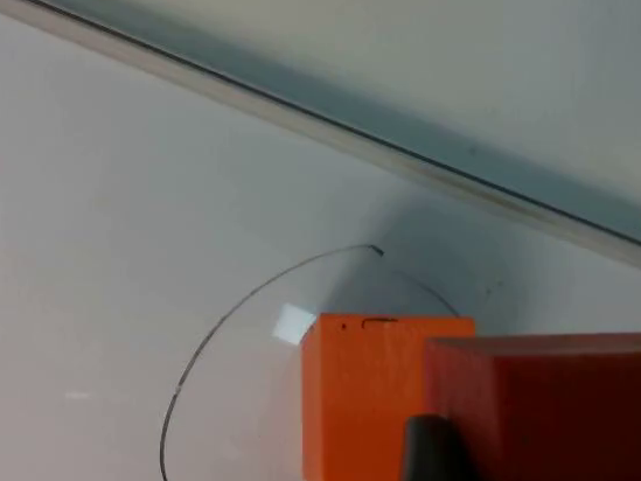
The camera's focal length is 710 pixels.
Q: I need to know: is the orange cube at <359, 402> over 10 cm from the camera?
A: yes
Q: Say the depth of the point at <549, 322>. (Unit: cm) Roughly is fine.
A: around 28 cm
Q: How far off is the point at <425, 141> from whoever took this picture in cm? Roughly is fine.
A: around 30 cm
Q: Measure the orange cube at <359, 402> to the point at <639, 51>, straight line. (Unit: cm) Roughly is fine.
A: around 22 cm
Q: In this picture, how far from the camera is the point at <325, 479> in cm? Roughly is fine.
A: around 20 cm
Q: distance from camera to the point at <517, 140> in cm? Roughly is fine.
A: around 30 cm
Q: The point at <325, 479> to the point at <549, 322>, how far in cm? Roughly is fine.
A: around 13 cm
